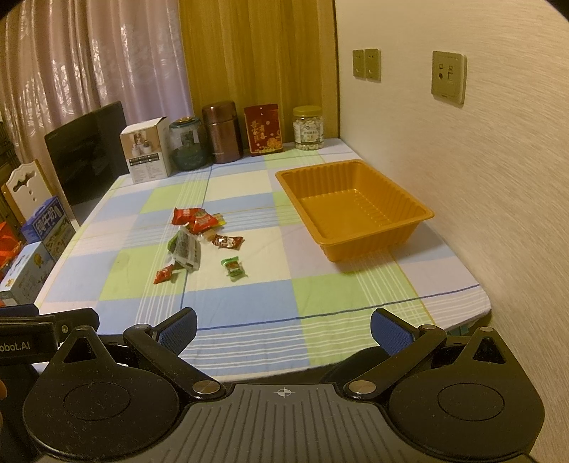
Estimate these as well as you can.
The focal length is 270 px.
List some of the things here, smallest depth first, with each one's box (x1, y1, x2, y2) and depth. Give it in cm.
red wrapped candy: [154, 264, 174, 284], 42.0 cm
green wrapped candy: [221, 256, 246, 281], 42.2 cm
clear plastic snack packet: [172, 226, 201, 271], 43.8 cm
brown wrapped candy: [213, 235, 244, 250], 47.5 cm
brown wrapped candy: [202, 228, 218, 242], 50.0 cm
red wrapped candy: [187, 209, 219, 234], 51.1 cm
orange plastic basket: [276, 160, 434, 261], 54.4 cm
red wrapped candy: [171, 208, 201, 225], 54.6 cm
white cardboard box: [120, 117, 171, 183], 70.7 cm
brown metal canister: [202, 101, 243, 163], 73.8 cm
glass jar: [169, 116, 211, 171], 77.0 cm
glass jar: [293, 105, 324, 150], 77.4 cm
black monitor: [44, 101, 129, 223], 85.3 cm

